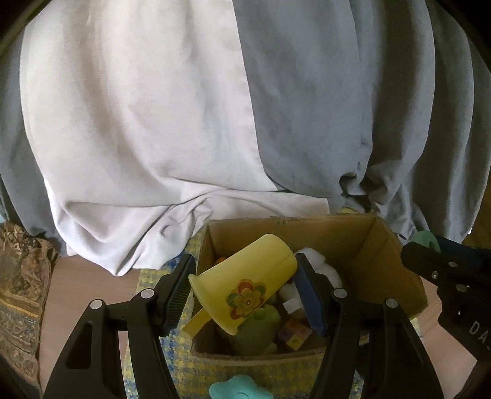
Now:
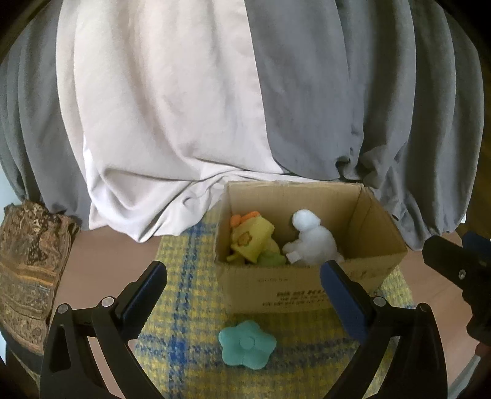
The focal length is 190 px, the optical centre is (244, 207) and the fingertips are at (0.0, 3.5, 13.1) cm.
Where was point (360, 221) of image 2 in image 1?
[371, 253]
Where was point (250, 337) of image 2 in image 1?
[243, 393]
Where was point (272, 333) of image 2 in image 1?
[268, 385]
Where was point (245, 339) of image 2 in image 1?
[237, 396]
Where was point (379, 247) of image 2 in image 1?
[394, 286]
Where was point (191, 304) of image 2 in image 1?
[177, 353]
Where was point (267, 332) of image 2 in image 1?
[262, 386]
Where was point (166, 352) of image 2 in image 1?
out of view
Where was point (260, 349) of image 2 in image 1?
out of view
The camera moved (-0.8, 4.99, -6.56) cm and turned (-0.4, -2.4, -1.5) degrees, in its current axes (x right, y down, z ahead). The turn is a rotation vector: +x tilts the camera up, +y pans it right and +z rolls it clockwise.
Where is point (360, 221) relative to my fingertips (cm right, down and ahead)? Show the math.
Match in image 1: (371, 253)
Lens distortion: too large to triangulate
Depth by eye: about 28.3 cm
Right of the camera: about 19.8 cm
Down from the camera: about 2.3 cm
Offset = (right, down, depth) - fingertips = (19.8, 2.3, 28.3) - (0.0, 3.5, 13.1) = (19.8, -1.2, 15.2) cm
Between the fingers? no
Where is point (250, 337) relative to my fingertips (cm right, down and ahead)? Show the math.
Match in image 1: (243, 393)
Lens distortion: too large to triangulate
Depth by eye: about 21.3 cm
Right of the camera: about 0.8 cm
Down from the camera: about 17.6 cm
Offset = (right, down, depth) - fingertips = (0.8, 17.6, 21.3) - (0.0, 3.5, 13.1) = (0.8, 14.1, 8.2) cm
Between the fingers? no
